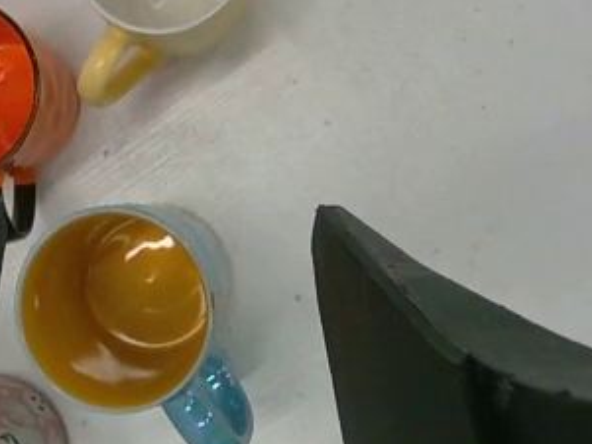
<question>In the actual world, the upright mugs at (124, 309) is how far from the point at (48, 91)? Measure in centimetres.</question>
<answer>approx. 13.2cm</answer>
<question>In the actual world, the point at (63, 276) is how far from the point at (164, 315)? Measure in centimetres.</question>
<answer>approx. 7.2cm</answer>
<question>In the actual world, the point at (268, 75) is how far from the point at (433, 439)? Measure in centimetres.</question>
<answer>approx. 36.2cm</answer>
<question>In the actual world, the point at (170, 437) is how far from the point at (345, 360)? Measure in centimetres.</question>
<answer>approx. 33.1cm</answer>
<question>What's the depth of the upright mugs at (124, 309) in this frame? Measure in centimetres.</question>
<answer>approx. 42.4cm</answer>
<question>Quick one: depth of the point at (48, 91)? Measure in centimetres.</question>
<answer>approx. 35.6cm</answer>
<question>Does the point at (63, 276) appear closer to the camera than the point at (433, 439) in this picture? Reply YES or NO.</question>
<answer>NO</answer>
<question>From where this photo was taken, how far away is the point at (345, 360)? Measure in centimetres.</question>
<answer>approx. 12.7cm</answer>
